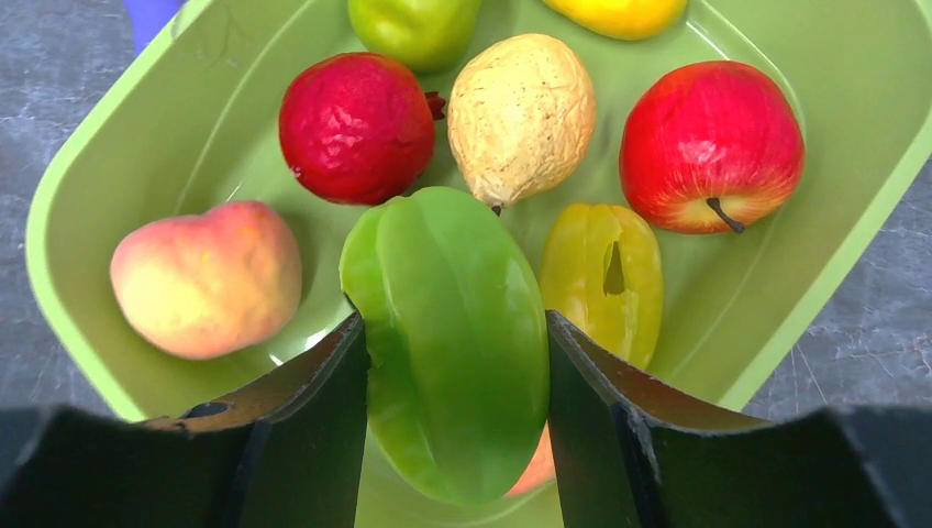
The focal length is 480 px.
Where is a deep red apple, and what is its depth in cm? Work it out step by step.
Pixel: (713, 144)
Endpoints: (712, 62), (712, 232)
Size in pixels = 232 - 62 = 170 px
Actual size ≈ 7.7 cm
Depth = focal length · actual size / size in pixels = 480 · 7.7 / 170 = 21.7 cm
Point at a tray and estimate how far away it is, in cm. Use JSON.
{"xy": [840, 198], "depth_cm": 20.4}
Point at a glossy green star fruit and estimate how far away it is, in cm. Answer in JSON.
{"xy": [456, 342], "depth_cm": 11.9}
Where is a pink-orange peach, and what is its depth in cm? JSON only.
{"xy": [206, 279], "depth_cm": 19.5}
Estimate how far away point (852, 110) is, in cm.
22.3
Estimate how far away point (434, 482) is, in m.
0.127
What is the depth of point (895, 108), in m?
0.203
